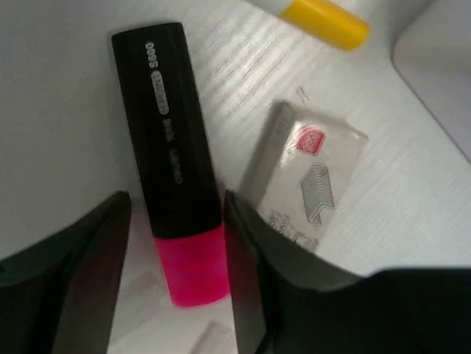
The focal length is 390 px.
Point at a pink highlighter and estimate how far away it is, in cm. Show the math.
Pixel: (164, 112)
Endpoints: (145, 26), (203, 303)
Size in the image = √((203 - 145)² + (303 - 26)²) = 283 px
Real size ≈ 10.2 cm
Distance = focal length · real size / size in the image = 390 · 10.2 / 283 = 14.1 cm
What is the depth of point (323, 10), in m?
0.128
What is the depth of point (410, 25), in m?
0.141
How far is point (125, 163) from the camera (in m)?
0.146
